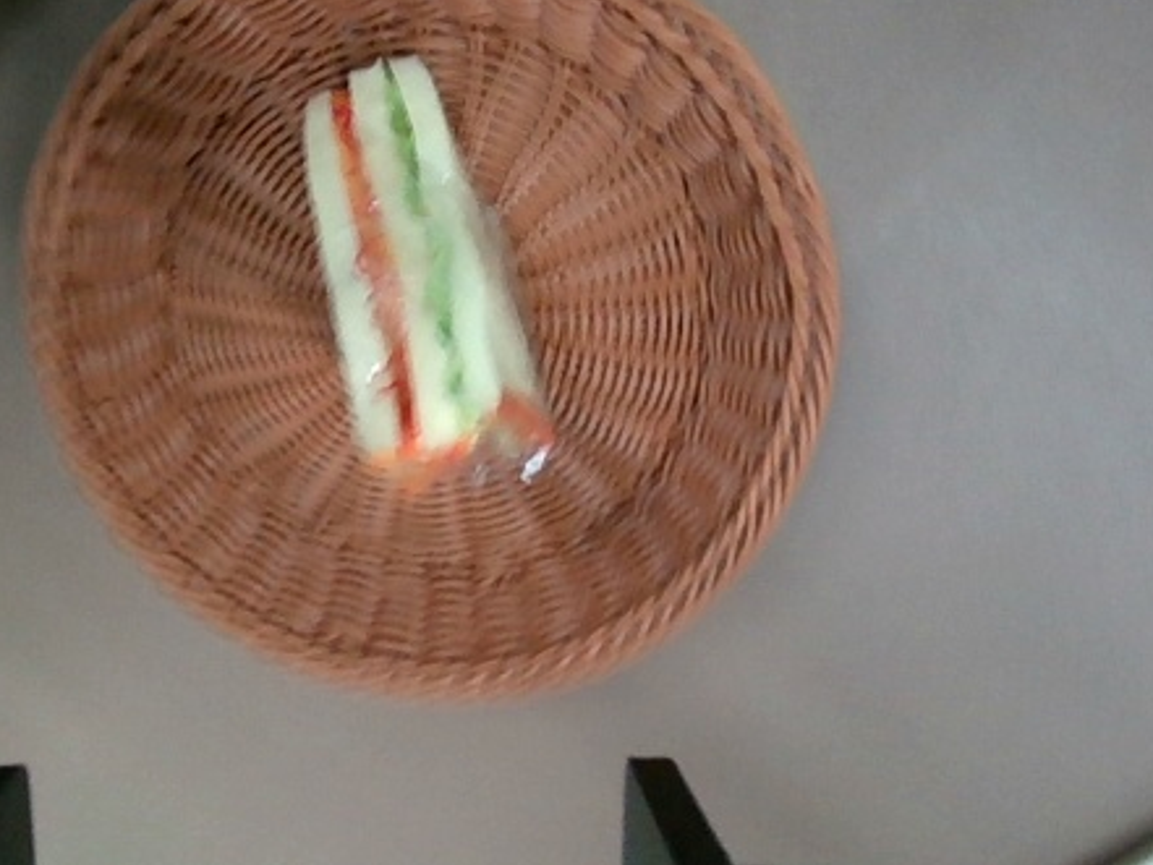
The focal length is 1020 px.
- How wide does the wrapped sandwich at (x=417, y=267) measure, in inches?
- 2.2 in wide.
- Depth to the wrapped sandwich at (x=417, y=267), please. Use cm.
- 31.2 cm from the camera.
